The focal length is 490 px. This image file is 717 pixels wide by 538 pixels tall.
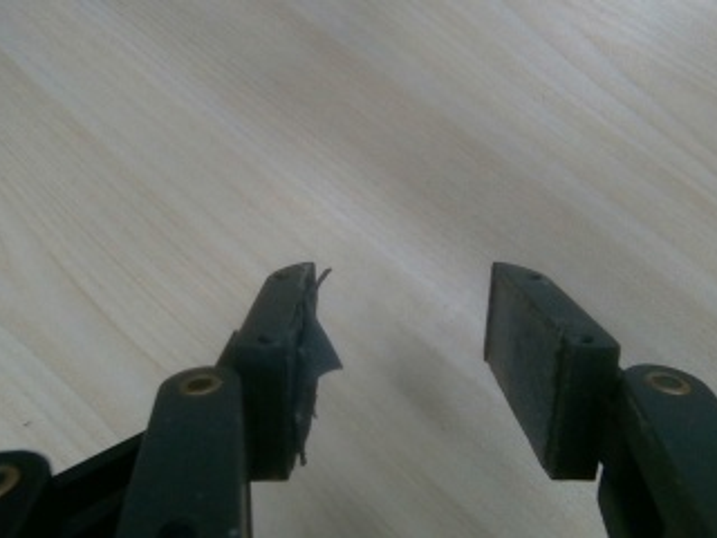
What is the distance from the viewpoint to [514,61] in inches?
6.76

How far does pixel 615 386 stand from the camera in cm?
7.1

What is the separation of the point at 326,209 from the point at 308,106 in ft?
0.126

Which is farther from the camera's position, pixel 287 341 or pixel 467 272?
pixel 467 272

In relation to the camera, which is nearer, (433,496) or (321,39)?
(433,496)

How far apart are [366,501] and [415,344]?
0.046 m

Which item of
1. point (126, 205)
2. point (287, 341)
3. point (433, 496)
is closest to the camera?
point (287, 341)

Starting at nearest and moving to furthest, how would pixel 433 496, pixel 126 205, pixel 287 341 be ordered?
1. pixel 287 341
2. pixel 433 496
3. pixel 126 205

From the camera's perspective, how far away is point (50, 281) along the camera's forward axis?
0.148m

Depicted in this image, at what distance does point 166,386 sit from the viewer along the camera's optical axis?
0.223 feet

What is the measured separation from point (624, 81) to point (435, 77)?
6.7 centimetres

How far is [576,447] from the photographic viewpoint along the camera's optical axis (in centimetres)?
7.4

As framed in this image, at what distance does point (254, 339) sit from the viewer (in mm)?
74

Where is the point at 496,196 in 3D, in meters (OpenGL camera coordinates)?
(0.045, 0.024, -0.158)

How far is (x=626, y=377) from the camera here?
69 mm

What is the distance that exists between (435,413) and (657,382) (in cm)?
7.9

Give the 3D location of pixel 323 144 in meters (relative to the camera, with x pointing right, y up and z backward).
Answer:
(-0.012, 0.041, -0.162)

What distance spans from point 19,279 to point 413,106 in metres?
0.137

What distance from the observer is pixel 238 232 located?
15.3cm

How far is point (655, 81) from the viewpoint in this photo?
0.560ft

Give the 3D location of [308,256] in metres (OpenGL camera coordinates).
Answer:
(-0.016, 0.004, -0.152)

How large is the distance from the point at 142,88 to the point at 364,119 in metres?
0.077

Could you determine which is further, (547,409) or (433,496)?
(433,496)
